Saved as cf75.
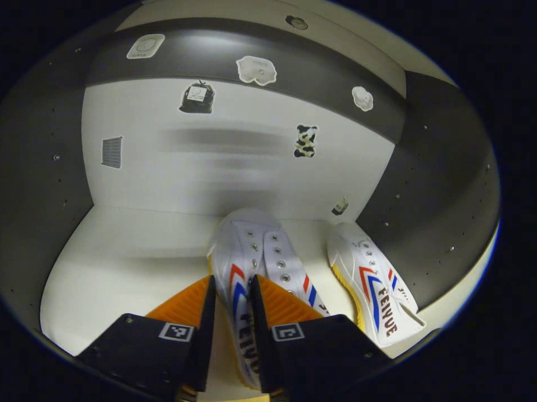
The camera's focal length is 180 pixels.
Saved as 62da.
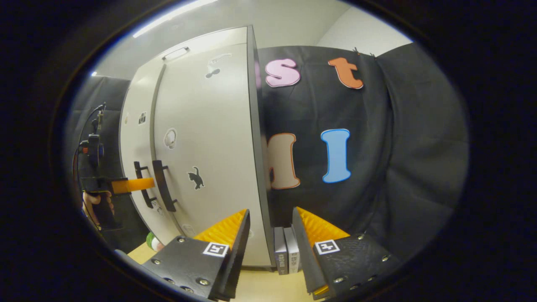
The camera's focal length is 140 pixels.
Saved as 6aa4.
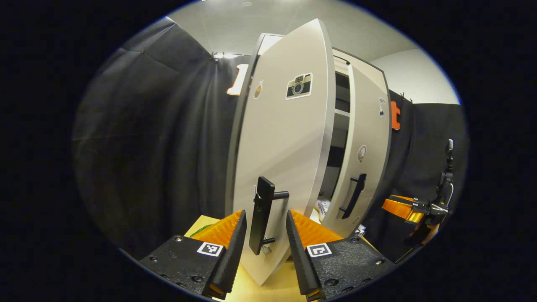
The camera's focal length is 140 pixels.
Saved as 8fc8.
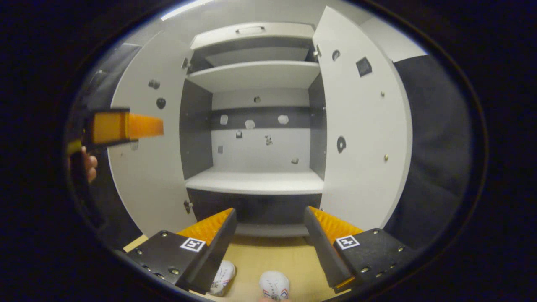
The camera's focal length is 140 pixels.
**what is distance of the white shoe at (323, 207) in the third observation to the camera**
0.448 metres

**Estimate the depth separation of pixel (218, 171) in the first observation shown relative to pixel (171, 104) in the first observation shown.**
0.068 metres

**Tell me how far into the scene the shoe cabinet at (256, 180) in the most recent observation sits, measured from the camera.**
0.463 metres

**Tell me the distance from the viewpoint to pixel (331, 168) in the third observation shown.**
0.641 metres

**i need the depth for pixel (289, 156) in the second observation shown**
0.624 metres

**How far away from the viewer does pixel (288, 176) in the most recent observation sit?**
0.506 metres

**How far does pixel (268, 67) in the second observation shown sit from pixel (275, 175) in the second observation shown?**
0.662 metres

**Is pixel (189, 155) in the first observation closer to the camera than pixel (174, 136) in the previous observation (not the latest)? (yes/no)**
yes

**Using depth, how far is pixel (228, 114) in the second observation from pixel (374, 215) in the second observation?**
1.035 metres

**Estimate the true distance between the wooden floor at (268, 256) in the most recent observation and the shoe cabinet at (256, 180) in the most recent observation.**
0.345 metres

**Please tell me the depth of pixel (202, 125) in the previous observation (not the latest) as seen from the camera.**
0.776 metres

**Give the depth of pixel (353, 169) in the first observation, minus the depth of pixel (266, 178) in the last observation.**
-0.220 metres

